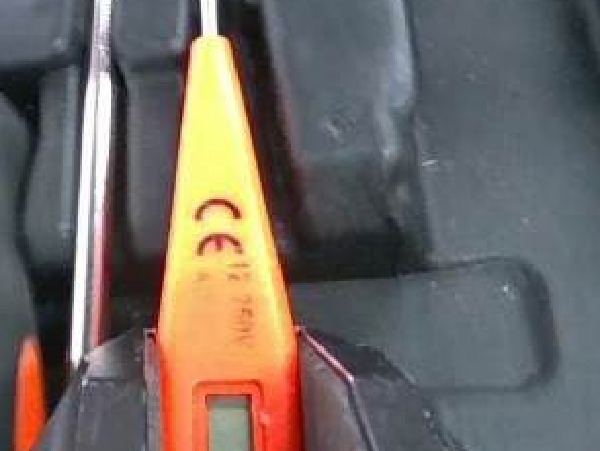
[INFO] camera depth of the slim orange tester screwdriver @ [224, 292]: 0.094 metres
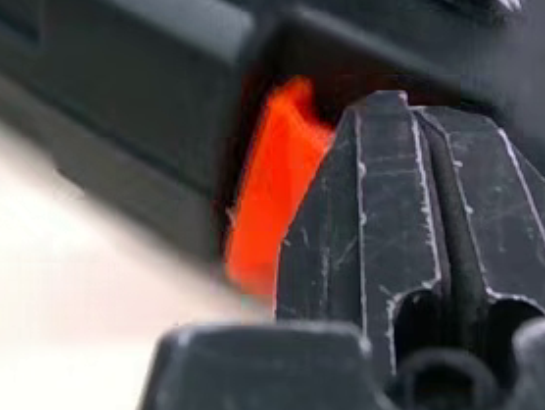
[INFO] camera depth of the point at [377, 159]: 0.079 metres
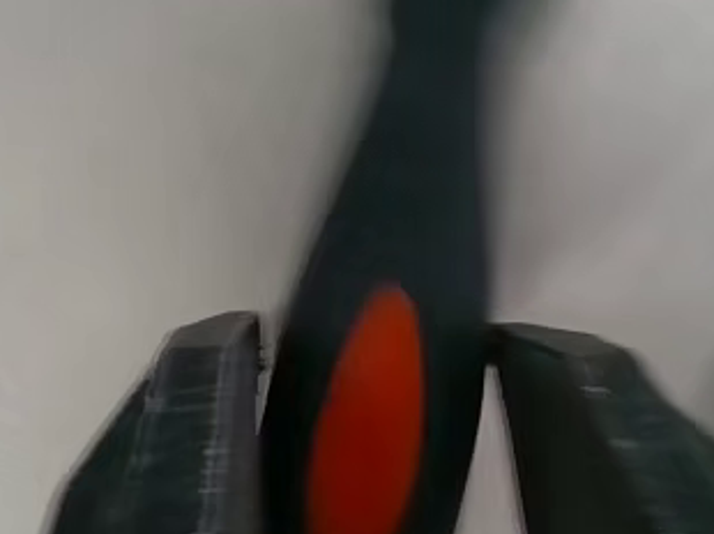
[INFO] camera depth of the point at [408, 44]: 0.105 metres
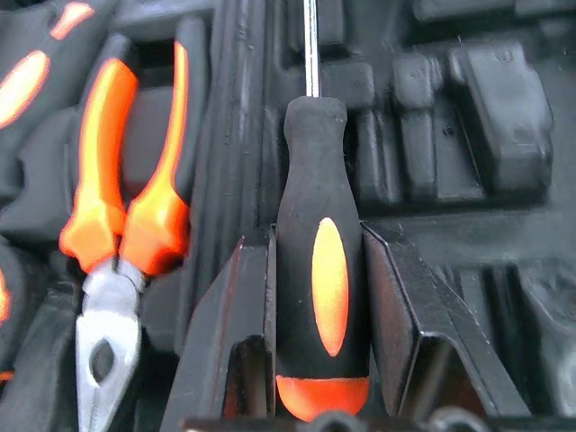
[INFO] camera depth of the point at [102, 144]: 0.129 metres
